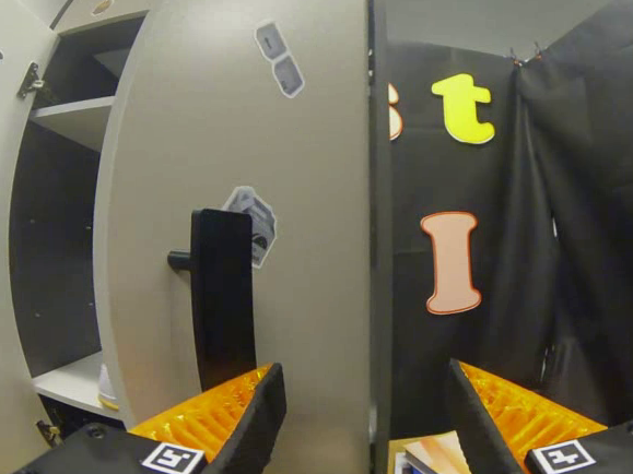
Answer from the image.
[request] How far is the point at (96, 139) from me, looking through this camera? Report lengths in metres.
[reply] 0.492 metres
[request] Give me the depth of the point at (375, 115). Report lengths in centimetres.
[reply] 33.6 centimetres
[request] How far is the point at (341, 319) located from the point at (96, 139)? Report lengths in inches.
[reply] 20.4 inches
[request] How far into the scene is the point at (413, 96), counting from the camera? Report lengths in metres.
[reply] 0.940 metres
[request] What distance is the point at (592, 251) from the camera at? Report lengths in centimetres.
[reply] 69.6 centimetres
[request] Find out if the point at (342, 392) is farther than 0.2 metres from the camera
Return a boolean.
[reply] true
